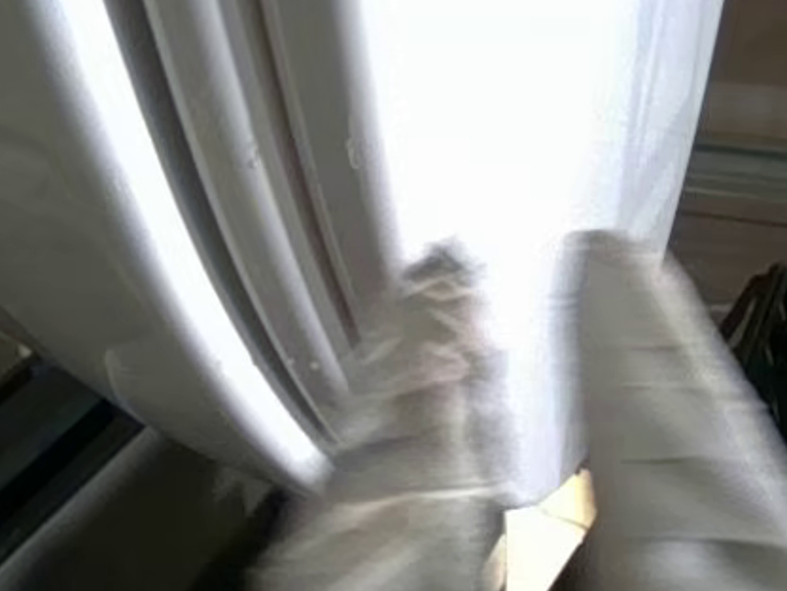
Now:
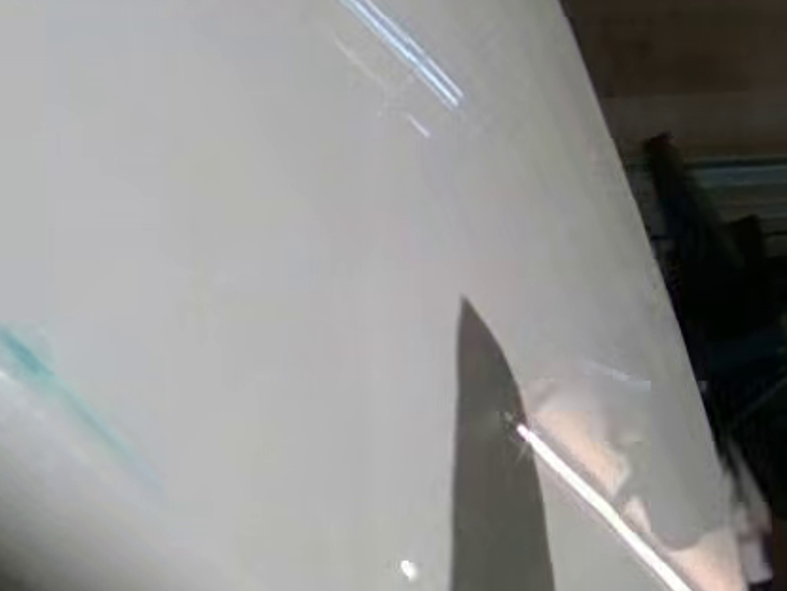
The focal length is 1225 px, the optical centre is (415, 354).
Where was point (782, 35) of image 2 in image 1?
out of view
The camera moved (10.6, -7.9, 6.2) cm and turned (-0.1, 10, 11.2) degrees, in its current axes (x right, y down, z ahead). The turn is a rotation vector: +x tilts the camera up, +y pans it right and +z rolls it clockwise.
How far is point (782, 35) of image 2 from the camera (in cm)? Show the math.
Same point in image 1: out of view, so can't triangulate
Depth ~ 151.8 cm
